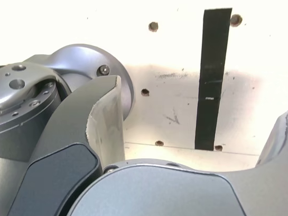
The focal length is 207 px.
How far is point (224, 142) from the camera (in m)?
0.224
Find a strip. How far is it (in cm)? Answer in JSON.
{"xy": [213, 75], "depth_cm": 19.0}
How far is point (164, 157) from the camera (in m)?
0.259
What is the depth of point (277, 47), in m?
0.165
